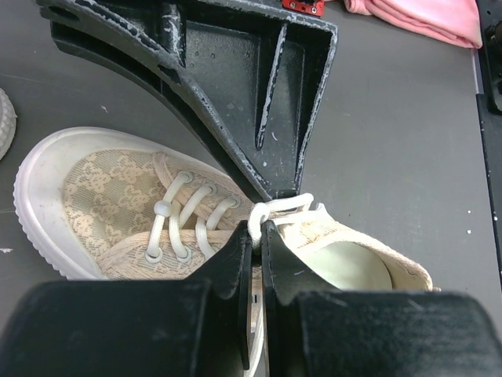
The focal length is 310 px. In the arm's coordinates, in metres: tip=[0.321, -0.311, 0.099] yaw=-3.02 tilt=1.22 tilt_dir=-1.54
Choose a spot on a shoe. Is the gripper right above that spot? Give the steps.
Shoe: pixel (8, 115)
Going straight down, the gripper lands at: (230, 251)
Gap right in the picture ≈ -0.150 m
Gap up in the picture ≈ 0.077 m
Picture right, in the arm's axes = (cos(yaw), sin(yaw)) = (cos(-3.02), sin(-3.02)) = (-0.993, -0.121)
Picture up, in the arm's axes = (-sin(yaw), cos(yaw)) = (0.121, -0.993)
Move = gap right × picture right + gap up × picture up = -0.150 × (-0.993, -0.121) + 0.077 × (0.121, -0.993) = (0.158, -0.058) m
Goal = tip + move = (0.321, -0.311) + (0.158, -0.058) = (0.479, -0.369) m
Distance to move = √(0.158² + (-0.058)²) = 0.168 m
Lined up (within 0.02 m)? 0.168 ≥ 0.02, so no
